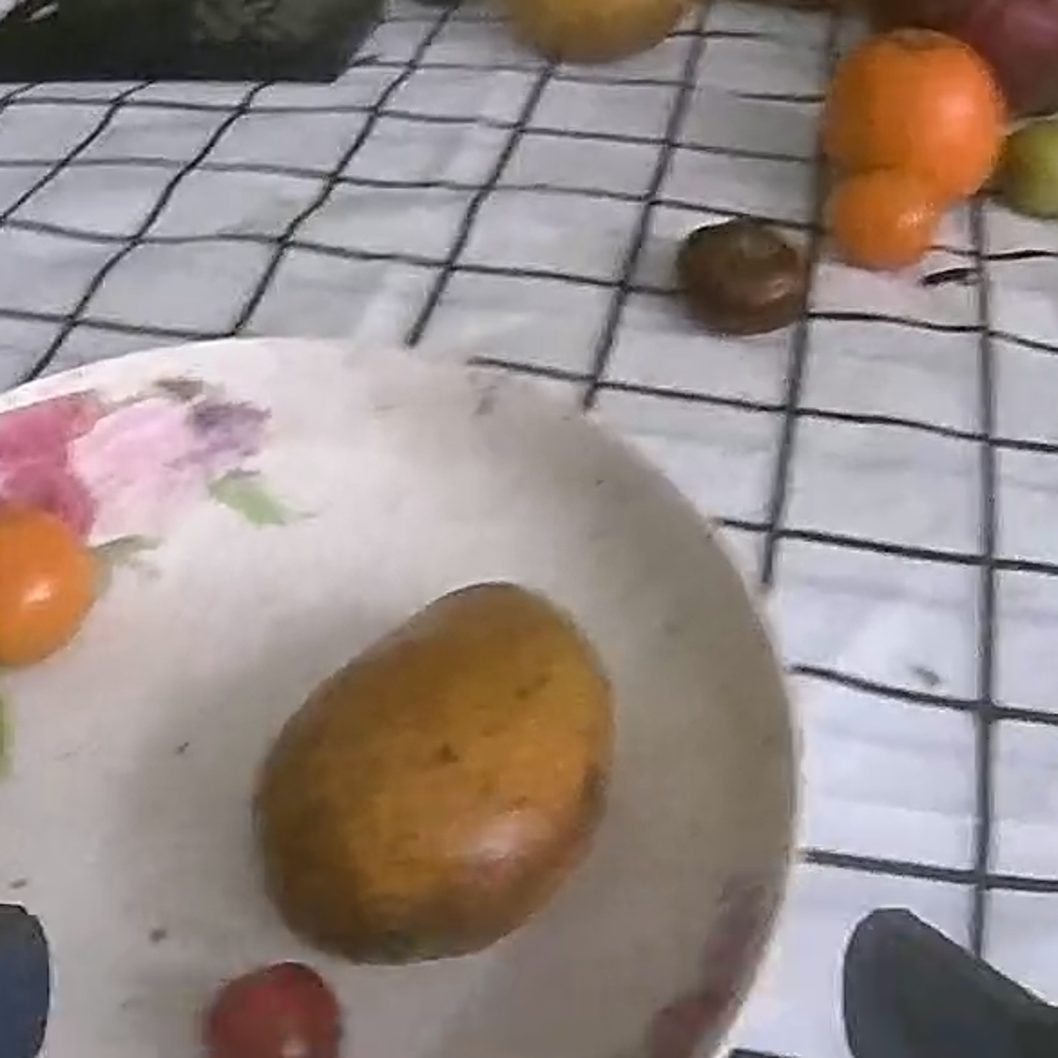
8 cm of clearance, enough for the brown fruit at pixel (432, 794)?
yes
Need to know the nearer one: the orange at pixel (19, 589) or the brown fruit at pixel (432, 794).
The brown fruit is closer.
